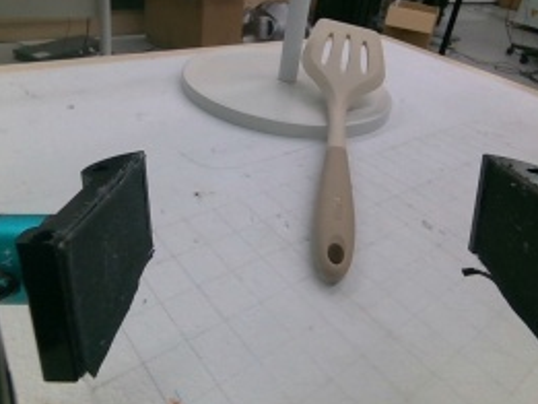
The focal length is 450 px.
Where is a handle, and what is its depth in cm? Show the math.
Location: (337, 219)
Edge pixels: (316, 215), (353, 215)
Size in pixels = 353 − 316 = 37 px
Real size ≈ 2.1 cm
Distance from the camera = focal length × real size / size in pixels = 450 × 2.1 / 37 = 25.5 cm
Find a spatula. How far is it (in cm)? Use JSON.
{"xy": [343, 58], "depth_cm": 41.6}
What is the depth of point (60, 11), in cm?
181.6
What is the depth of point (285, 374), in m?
0.180
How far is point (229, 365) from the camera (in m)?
0.179
